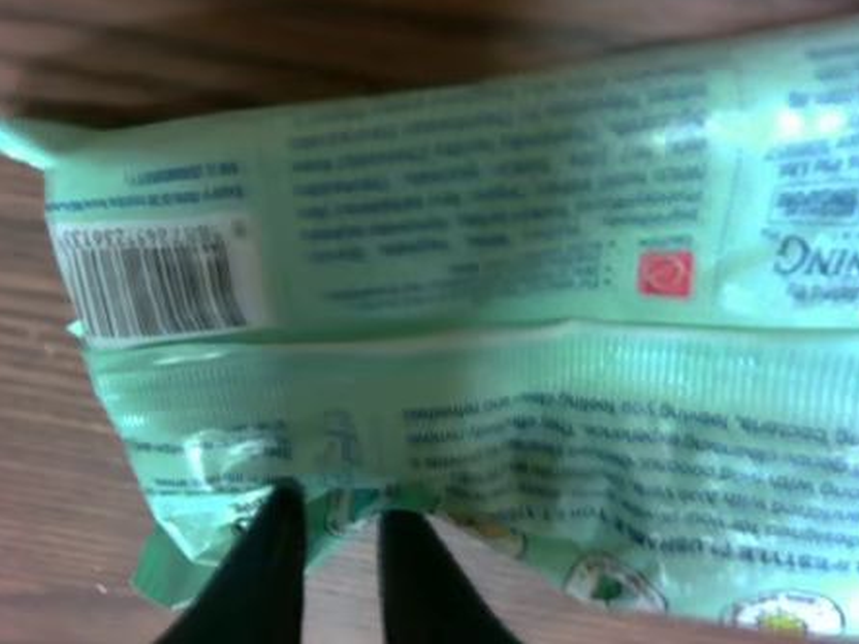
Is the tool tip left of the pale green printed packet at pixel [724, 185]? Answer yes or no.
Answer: Yes.
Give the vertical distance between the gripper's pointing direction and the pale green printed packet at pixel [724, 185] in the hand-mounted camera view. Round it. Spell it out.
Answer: Up: five centimetres.
